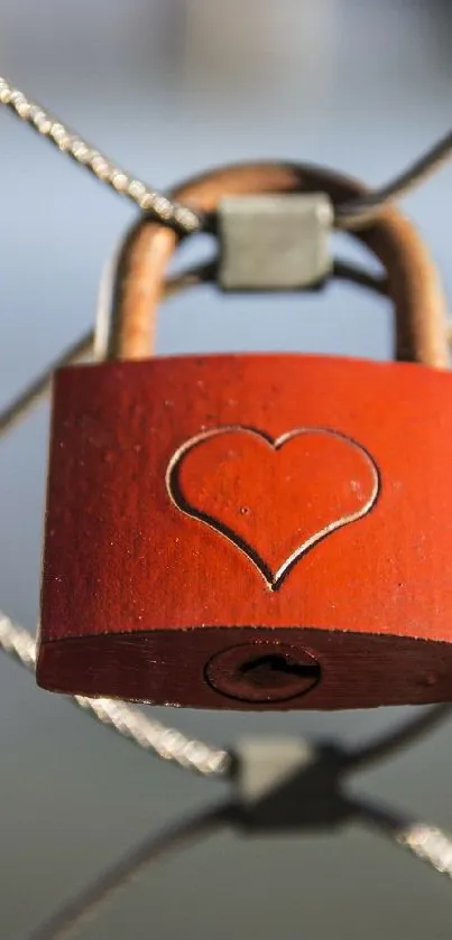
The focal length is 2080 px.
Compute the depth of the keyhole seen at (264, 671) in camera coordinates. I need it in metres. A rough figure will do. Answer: 0.19 m
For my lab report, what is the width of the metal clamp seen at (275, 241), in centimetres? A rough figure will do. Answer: 1 cm
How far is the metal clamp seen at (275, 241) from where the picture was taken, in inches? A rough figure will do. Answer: 8 in
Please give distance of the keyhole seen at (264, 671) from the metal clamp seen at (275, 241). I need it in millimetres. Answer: 45 mm
